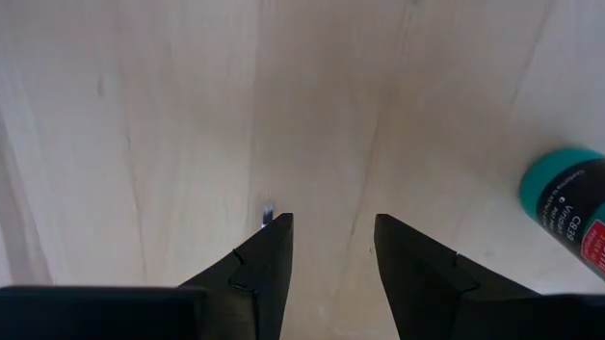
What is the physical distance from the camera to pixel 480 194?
0.421 feet

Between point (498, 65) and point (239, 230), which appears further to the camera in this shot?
point (239, 230)

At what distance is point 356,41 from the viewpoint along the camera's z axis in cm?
10.5

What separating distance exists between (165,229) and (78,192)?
0.04 metres

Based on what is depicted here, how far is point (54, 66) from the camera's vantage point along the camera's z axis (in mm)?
111

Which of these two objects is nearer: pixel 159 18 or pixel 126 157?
pixel 159 18

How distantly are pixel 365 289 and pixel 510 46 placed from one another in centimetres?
11.8

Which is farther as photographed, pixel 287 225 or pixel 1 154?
pixel 1 154

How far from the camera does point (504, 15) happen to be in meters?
0.10

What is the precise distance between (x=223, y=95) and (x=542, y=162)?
0.412 ft

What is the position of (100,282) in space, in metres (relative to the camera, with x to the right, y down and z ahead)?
(-0.101, 0.056, 0.154)

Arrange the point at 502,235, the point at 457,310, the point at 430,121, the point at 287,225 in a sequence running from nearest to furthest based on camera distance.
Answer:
the point at 457,310, the point at 287,225, the point at 430,121, the point at 502,235

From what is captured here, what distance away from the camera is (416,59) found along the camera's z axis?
107mm

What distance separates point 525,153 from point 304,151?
86 mm

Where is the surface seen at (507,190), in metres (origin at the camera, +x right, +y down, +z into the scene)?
(0.084, 0.008, 0.127)

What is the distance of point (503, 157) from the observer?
121mm

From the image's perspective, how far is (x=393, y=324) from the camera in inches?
6.40

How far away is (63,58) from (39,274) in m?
0.11

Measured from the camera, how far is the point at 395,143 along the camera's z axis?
0.393ft

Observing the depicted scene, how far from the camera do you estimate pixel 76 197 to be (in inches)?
5.26

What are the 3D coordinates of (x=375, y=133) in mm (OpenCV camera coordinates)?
(28, -14, 118)

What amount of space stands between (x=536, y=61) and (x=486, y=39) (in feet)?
0.07

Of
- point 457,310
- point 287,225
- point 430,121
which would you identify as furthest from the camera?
point 430,121
